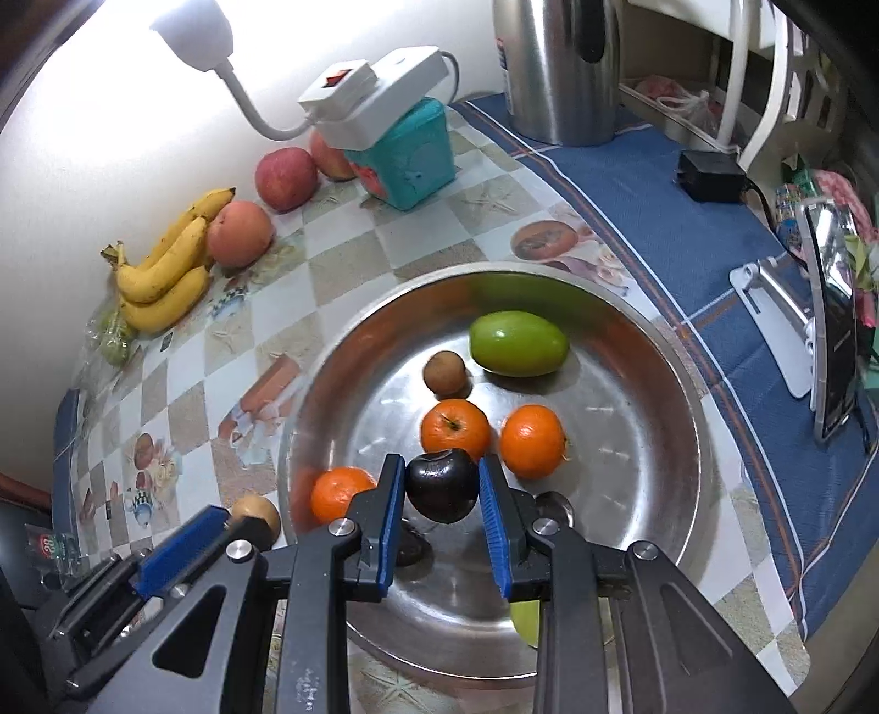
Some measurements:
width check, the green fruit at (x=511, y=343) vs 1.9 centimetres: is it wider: yep
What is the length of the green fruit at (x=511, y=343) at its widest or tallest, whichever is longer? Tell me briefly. Around 5.5 centimetres, longest side.
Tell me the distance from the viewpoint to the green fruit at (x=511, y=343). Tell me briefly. 17.6 centimetres.
